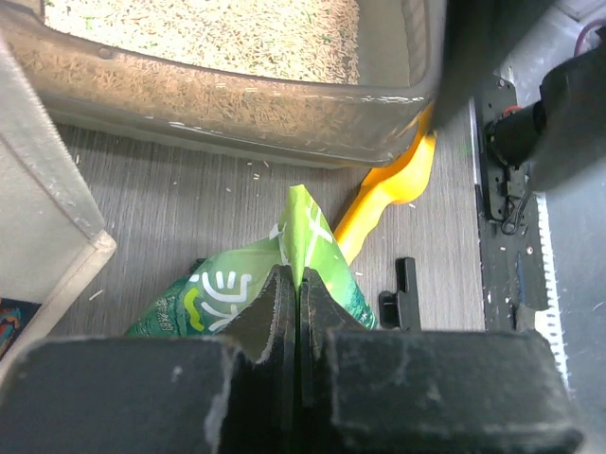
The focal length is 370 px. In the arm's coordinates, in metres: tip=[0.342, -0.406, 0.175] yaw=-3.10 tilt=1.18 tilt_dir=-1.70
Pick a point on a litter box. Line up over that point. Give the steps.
Litter box: pixel (93, 85)
Where the gripper would land: (220, 301)
Gap right in the picture ≈ -0.094 m
Gap up in the picture ≈ 0.108 m
Picture right, in the arm's axes = (cos(yaw), sin(yaw)) = (cos(-3.10), sin(-3.10)) = (-0.999, -0.042)
Picture up, in the arm's axes = (-sin(yaw), cos(yaw)) = (0.042, -0.999)
Move = gap right × picture right + gap up × picture up = -0.094 × (-0.999, -0.042) + 0.108 × (0.042, -0.999) = (0.098, -0.104) m
New position = tip + move = (0.342, -0.406) + (0.098, -0.104) = (0.440, -0.510) m
Distance to move = √(0.098² + (-0.104)²) = 0.143 m
Already lined up (within 0.02 m)? 0.143 ≥ 0.02, so no
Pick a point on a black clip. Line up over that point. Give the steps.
Black clip: pixel (399, 307)
Where the gripper would land: (220, 301)
Gap right in the picture ≈ 0.160 m
Gap up in the picture ≈ -0.003 m
Picture right, in the arm's axes = (cos(yaw), sin(yaw)) = (cos(-3.10), sin(-3.10)) = (-0.999, -0.042)
Picture up, in the arm's axes = (-sin(yaw), cos(yaw)) = (0.042, -0.999)
Move = gap right × picture right + gap up × picture up = 0.160 × (-0.999, -0.042) + (-0.003) × (0.042, -0.999) = (-0.160, -0.004) m
New position = tip + move = (0.342, -0.406) + (-0.160, -0.004) = (0.182, -0.410) m
Distance to move = √((-0.160)² + (-0.004)²) = 0.160 m
Already lined up (within 0.02 m)? 0.160 ≥ 0.02, so no
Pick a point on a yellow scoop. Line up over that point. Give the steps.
Yellow scoop: pixel (399, 183)
Where the gripper would land: (220, 301)
Gap right in the picture ≈ 0.141 m
Gap up in the picture ≈ 0.102 m
Picture right, in the arm's axes = (cos(yaw), sin(yaw)) = (cos(-3.10), sin(-3.10)) = (-0.999, -0.042)
Picture up, in the arm's axes = (-sin(yaw), cos(yaw)) = (0.042, -0.999)
Move = gap right × picture right + gap up × picture up = 0.141 × (-0.999, -0.042) + 0.102 × (0.042, -0.999) = (-0.137, -0.108) m
New position = tip + move = (0.342, -0.406) + (-0.137, -0.108) = (0.205, -0.514) m
Distance to move = √((-0.137)² + (-0.108)²) = 0.174 m
Already lined up (within 0.02 m)? 0.174 ≥ 0.02, so no
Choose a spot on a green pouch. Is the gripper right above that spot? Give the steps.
Green pouch: pixel (204, 300)
Where the gripper would land: (220, 301)
Gap right in the picture ≈ -0.029 m
Gap up in the picture ≈ -0.009 m
Picture right, in the arm's axes = (cos(yaw), sin(yaw)) = (cos(-3.10), sin(-3.10)) = (-0.999, -0.042)
Picture up, in the arm's axes = (-sin(yaw), cos(yaw)) = (0.042, -0.999)
Move = gap right × picture right + gap up × picture up = -0.029 × (-0.999, -0.042) + (-0.009) × (0.042, -0.999) = (0.029, 0.010) m
New position = tip + move = (0.342, -0.406) + (0.029, 0.010) = (0.371, -0.396) m
Distance to move = √(0.029² + 0.010²) = 0.031 m
Lined up (within 0.02 m)? 0.031 ≥ 0.02, so no
